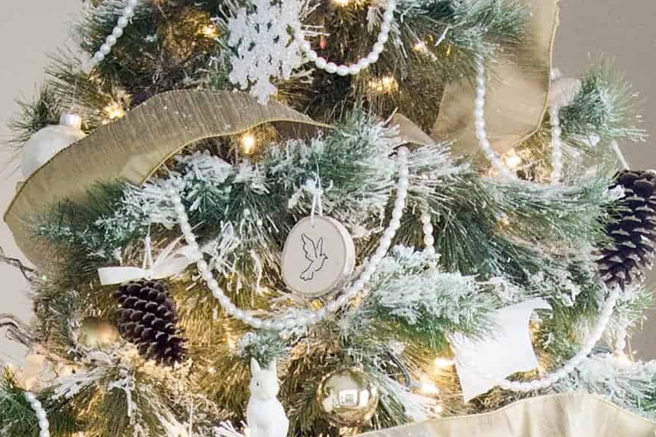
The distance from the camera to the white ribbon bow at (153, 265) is 152 cm.
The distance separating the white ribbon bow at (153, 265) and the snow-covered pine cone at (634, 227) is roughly 49 cm.
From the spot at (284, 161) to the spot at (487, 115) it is 24 cm.
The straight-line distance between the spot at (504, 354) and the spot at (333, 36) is 39 cm.
